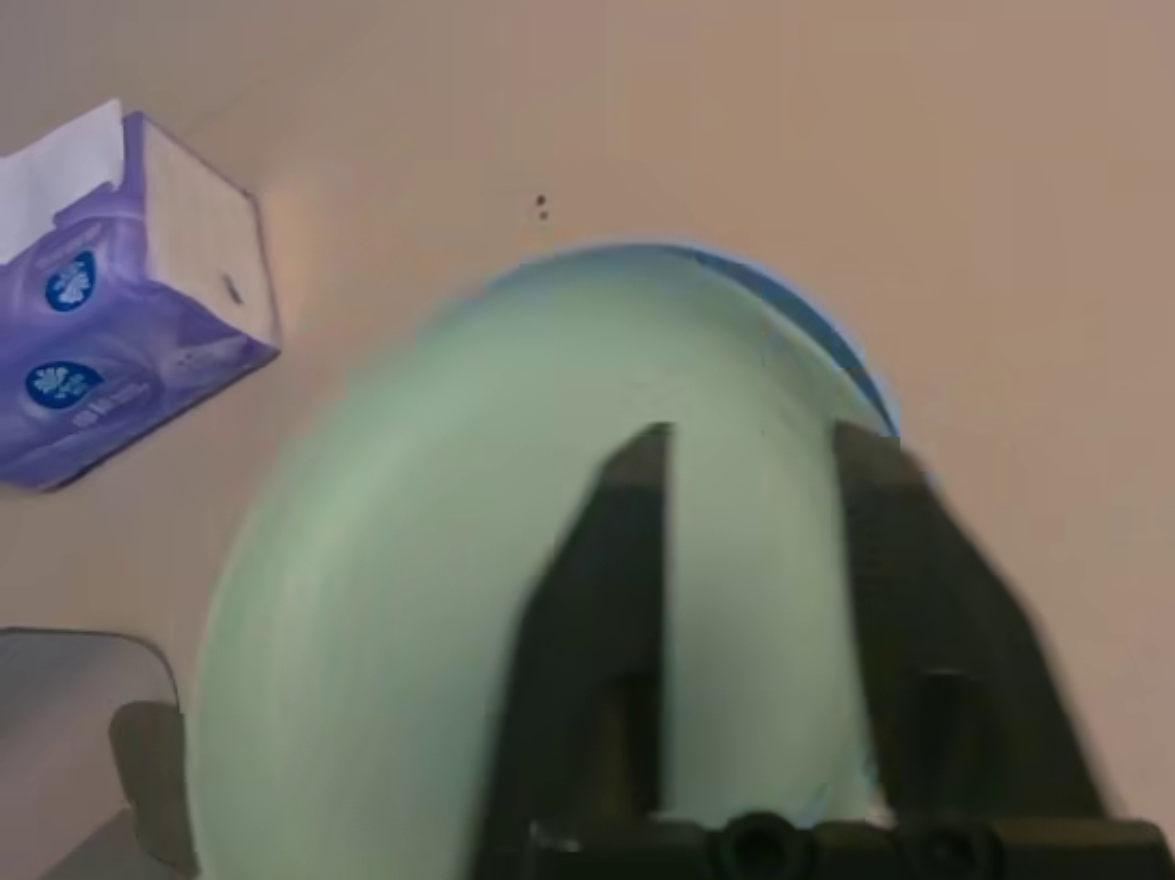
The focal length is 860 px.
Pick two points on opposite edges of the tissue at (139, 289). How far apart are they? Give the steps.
Physical size ≈ 12.8 cm
Endpoints: (139, 113), (139, 435)
Apparent size = 435 − 113 = 322 px
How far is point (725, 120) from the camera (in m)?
0.310
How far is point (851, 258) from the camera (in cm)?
26.9
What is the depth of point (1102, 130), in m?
0.257
